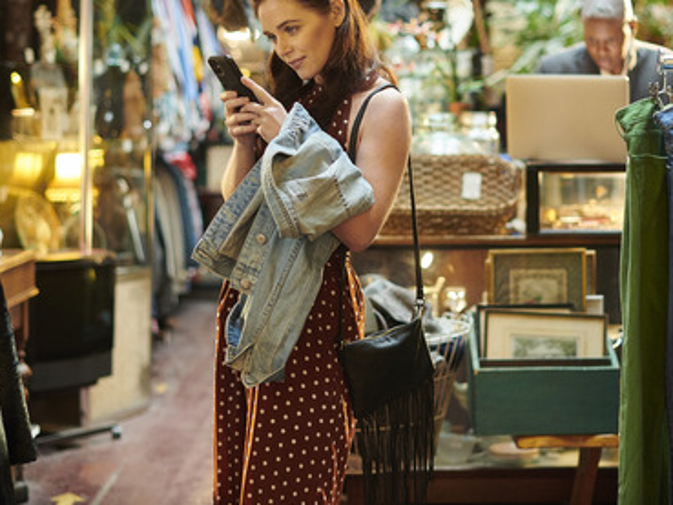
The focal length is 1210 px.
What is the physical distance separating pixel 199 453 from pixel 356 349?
2.54 m

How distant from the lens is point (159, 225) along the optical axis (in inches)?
276

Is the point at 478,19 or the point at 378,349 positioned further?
the point at 478,19

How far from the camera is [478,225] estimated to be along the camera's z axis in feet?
12.8

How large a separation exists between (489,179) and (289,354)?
1604 mm

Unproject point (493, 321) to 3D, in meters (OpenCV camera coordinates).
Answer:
(0.45, 0.20, 3.48)

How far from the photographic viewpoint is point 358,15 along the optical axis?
2.70 meters

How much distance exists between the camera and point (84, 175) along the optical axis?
518 centimetres

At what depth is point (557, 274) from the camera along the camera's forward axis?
3.81 meters

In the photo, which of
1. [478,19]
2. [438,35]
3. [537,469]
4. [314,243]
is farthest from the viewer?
[478,19]

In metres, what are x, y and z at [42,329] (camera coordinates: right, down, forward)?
(-1.16, 0.30, 5.03)

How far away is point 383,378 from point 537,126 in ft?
4.57

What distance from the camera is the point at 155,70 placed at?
21.5ft

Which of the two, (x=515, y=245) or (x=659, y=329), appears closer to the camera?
(x=659, y=329)

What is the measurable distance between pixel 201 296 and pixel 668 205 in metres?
6.67

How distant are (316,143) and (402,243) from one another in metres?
1.52

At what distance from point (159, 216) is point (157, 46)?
99 cm

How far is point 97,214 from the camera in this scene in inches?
210

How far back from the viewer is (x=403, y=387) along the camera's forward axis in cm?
264

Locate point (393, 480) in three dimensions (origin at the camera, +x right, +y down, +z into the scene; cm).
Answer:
(13, 52, 278)

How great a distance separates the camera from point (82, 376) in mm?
5155

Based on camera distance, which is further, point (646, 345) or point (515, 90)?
point (515, 90)

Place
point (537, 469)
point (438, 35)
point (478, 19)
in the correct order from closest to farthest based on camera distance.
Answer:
1. point (537, 469)
2. point (438, 35)
3. point (478, 19)
